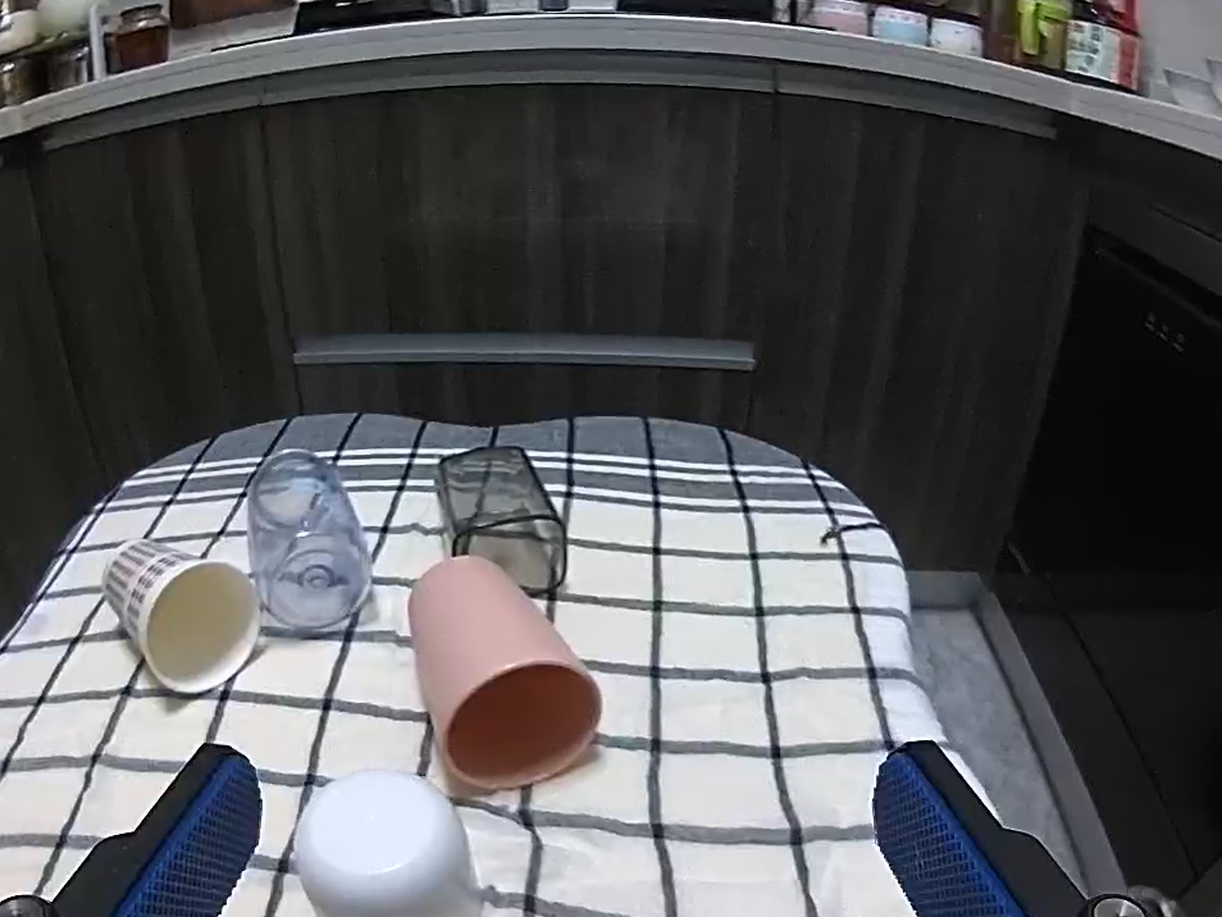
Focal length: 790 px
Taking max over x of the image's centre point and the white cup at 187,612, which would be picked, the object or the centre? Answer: the centre
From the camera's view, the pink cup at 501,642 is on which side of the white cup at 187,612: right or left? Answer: right
